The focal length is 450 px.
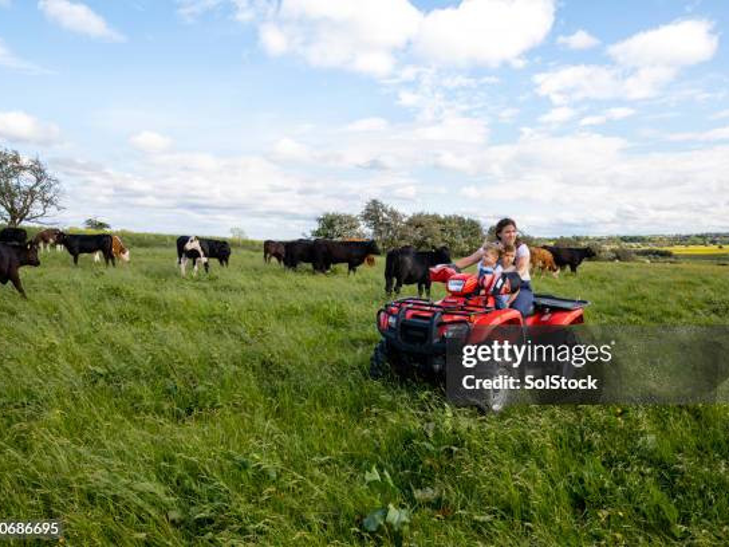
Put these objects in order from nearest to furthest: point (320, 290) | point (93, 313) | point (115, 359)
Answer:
point (115, 359)
point (93, 313)
point (320, 290)

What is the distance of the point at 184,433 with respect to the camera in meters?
3.57

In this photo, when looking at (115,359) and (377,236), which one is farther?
(377,236)

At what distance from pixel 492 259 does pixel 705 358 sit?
4.05 metres

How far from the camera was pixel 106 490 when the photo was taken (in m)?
2.88

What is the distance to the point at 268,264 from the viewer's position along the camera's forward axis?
23.8 m

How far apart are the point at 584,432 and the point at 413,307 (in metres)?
1.72

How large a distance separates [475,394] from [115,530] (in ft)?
8.92

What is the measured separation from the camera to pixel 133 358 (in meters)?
5.48

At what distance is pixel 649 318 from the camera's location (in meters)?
9.57

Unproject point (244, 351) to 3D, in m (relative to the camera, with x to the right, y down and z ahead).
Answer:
(-1.55, 1.02, 5.92)

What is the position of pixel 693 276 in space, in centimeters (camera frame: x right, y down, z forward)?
(1330, 14, 1809)

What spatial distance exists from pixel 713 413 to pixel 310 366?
13.3 feet

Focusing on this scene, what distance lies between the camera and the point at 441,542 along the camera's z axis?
95.1 inches

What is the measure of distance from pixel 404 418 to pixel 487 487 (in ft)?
3.51

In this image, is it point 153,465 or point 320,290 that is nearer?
point 153,465

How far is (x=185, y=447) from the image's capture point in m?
3.31

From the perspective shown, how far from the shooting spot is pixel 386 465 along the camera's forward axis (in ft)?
10.5

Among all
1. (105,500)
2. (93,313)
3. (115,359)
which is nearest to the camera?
(105,500)

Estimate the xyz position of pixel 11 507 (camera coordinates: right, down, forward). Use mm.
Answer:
(-2157, 1430, 2813)

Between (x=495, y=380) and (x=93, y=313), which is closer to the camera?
(x=495, y=380)

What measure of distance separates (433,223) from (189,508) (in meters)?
43.7

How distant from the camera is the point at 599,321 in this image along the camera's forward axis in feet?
29.3
